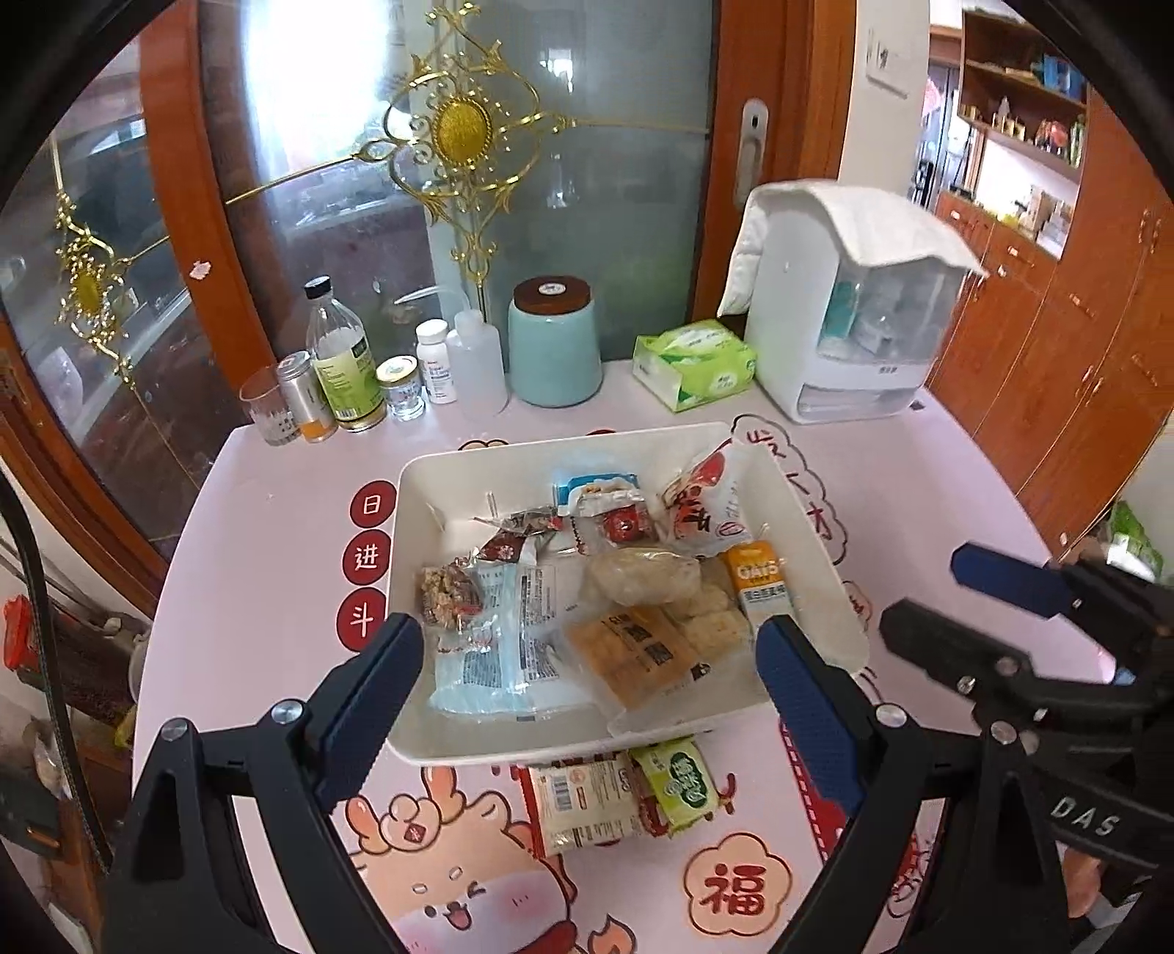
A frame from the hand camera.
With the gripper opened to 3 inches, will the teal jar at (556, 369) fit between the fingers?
No

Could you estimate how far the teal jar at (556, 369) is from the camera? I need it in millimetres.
500 millimetres

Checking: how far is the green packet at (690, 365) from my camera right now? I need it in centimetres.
50.0 centimetres

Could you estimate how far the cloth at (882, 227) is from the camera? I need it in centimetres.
32.5 centimetres

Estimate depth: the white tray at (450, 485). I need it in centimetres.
39.0 centimetres

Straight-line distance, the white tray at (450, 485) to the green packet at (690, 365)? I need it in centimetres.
30.3 centimetres

